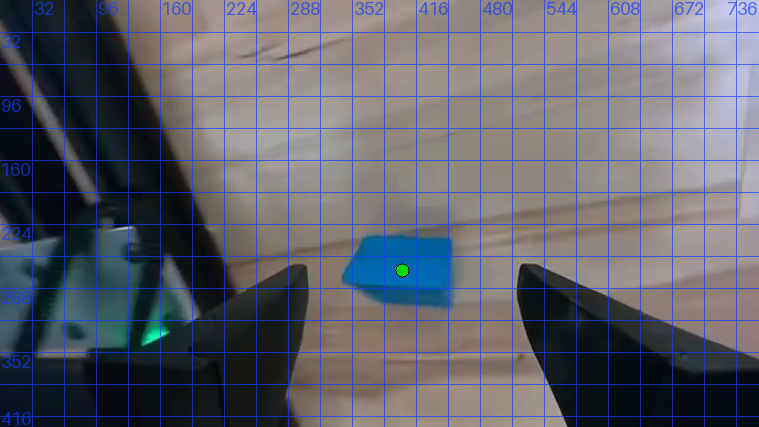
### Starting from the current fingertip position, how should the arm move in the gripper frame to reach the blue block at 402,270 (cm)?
left: 0.4 / up: 0.2 / forward: 0.4

